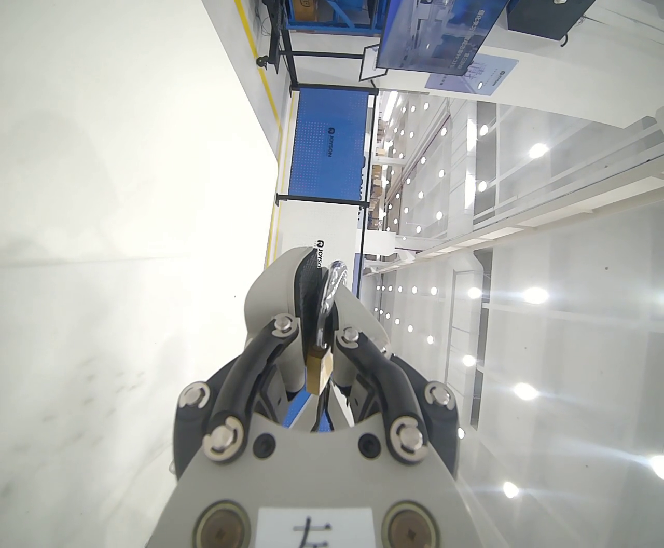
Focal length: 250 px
What is the true 3D distance from pixel (x=350, y=88) to pixel (x=342, y=59)? Answer in a sentence.
The direct distance between pixel (x=350, y=88) and pixel (x=342, y=59) works out to 0.41 meters.
Camera distance of pixel (x=350, y=88)? Tell me briefly.
Pixel (x=350, y=88) is at a depth of 3.13 meters.
pixel (x=342, y=59) further from lens than pixel (x=532, y=169)
No
How far back from the lens is pixel (x=494, y=262)? Tell me briefly.
The camera sees pixel (x=494, y=262) at a depth of 5.60 meters.
What's the distance from my viewpoint to pixel (x=537, y=492)? Tell me briefly.
The photo places pixel (x=537, y=492) at a depth of 4.37 meters.
So how far away from us is pixel (x=132, y=359) in this picture? Tell me briefly.
In camera coordinates, pixel (x=132, y=359) has a depth of 0.21 meters.
distance from camera to pixel (x=530, y=116)? Tell me briefly.
The camera sees pixel (x=530, y=116) at a depth of 4.26 meters.
Give the 3D distance separating pixel (x=494, y=262) and pixel (x=537, y=492). Answer in a sentence.
Taking depth into account, pixel (x=494, y=262) and pixel (x=537, y=492) are 4.76 meters apart.
